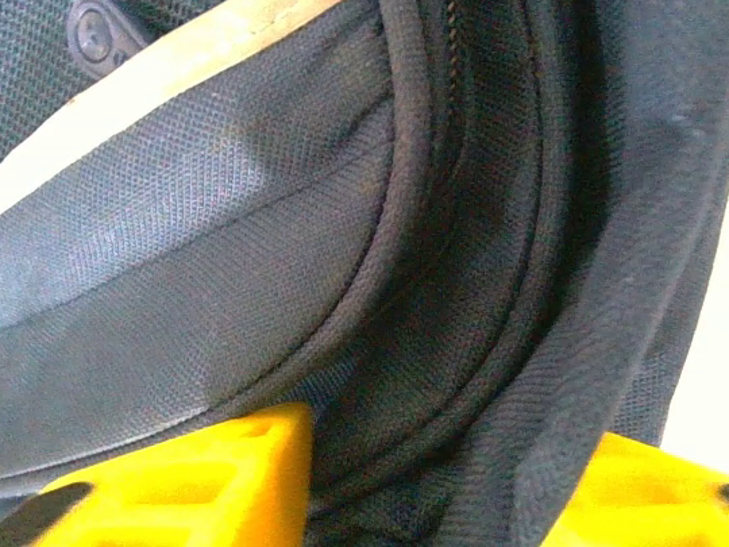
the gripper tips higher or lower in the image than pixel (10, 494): higher
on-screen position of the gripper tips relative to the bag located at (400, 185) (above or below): below
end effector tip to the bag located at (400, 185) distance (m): 0.045
